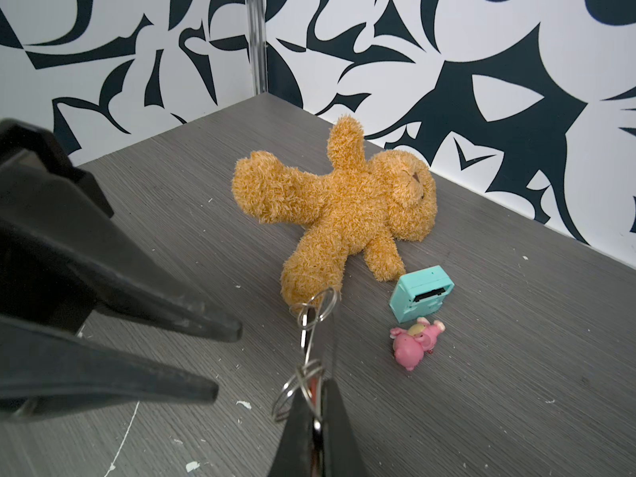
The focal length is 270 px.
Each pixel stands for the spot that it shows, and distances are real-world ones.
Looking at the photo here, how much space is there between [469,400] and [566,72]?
476 mm

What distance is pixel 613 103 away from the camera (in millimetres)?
400

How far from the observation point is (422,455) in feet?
0.85

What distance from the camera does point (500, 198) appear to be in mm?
554

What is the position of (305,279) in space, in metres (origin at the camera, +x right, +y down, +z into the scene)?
(-0.013, 0.040, 0.280)

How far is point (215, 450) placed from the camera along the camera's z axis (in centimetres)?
24.8

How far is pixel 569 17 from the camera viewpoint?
15.22 inches

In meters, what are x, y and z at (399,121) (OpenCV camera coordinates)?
(0.185, -0.250, 0.611)

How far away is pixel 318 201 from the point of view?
340mm

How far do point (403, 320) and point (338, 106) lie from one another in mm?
545

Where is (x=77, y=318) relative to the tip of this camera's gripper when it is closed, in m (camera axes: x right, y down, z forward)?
(-0.107, -0.018, 0.025)

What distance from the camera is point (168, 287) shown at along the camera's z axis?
0.305ft

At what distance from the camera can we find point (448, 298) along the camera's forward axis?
37.5 cm

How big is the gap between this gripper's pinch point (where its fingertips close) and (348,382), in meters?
0.23

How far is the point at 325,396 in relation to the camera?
0.08 meters

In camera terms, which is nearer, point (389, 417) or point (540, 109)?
point (389, 417)

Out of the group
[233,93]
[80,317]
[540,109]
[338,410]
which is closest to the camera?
[338,410]

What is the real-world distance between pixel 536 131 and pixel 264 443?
1.976 feet

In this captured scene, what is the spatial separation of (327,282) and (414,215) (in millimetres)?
186

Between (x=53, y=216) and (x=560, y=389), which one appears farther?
(x=560, y=389)

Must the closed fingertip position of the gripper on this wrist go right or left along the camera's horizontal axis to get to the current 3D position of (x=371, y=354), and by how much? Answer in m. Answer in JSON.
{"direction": "right", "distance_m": 0.064}

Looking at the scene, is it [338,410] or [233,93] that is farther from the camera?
[233,93]

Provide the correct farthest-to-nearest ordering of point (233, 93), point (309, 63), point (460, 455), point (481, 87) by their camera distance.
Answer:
point (233, 93), point (309, 63), point (481, 87), point (460, 455)

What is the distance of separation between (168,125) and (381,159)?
55.3 cm

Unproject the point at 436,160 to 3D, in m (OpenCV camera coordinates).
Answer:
(0.265, -0.163, 0.602)

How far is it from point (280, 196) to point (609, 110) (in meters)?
0.51

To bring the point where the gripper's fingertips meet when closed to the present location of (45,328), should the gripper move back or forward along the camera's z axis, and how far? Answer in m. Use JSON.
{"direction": "back", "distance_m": 0.021}
